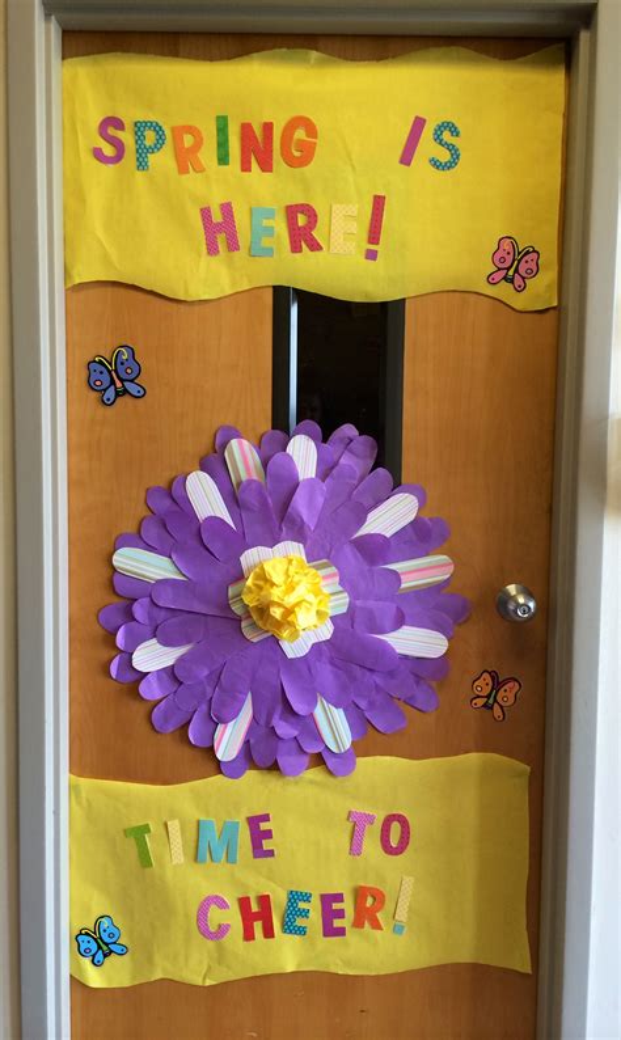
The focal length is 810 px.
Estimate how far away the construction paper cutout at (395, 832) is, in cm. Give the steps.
Edges: (395, 813), (395, 856)
Physical span ≈ 6.4 cm
Span in pixels = 856 - 813 = 43 px
Distance from the camera = focal length * physical span / span in pixels = 810 * 6.4 / 43 = 120.6 cm
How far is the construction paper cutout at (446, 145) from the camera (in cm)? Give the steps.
Edges: (448, 120), (443, 172)
Physical span ≈ 7.2 cm
Span in pixels = sqrt((448 - 443)^2 + (172 - 120)^2) = 52 px
Distance from the camera = focal length * physical span / span in pixels = 810 * 7.2 / 52 = 112.2 cm
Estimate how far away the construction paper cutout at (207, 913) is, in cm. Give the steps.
Edges: (213, 894), (213, 941)
Physical span ≈ 6.9 cm
Span in pixels = 941 - 894 = 47 px
Distance from the camera = focal length * physical span / span in pixels = 810 * 6.9 / 47 = 118.9 cm
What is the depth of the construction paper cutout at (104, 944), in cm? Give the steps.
Edges: (76, 953), (121, 932)
Physical span ≈ 7.4 cm
Span in pixels = sqrt((121 - 76)^2 + (953 - 932)^2) = 50 px
Distance from the camera = focal length * physical span / span in pixels = 810 * 7.4 / 50 = 119.9 cm
